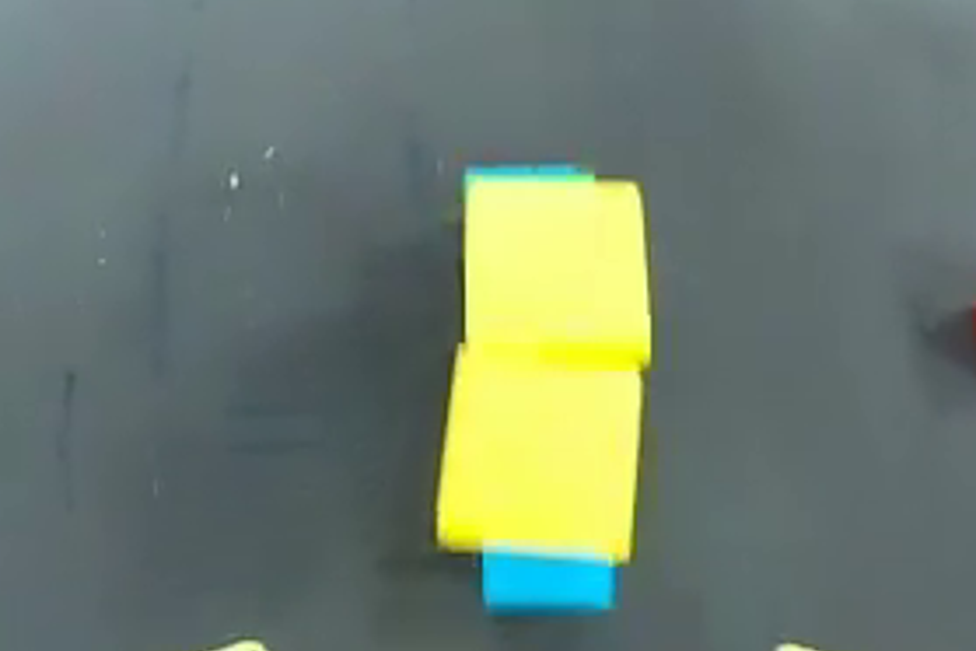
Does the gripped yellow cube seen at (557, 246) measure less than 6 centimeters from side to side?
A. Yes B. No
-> A.
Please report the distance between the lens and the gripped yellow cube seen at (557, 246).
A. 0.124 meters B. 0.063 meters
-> A.
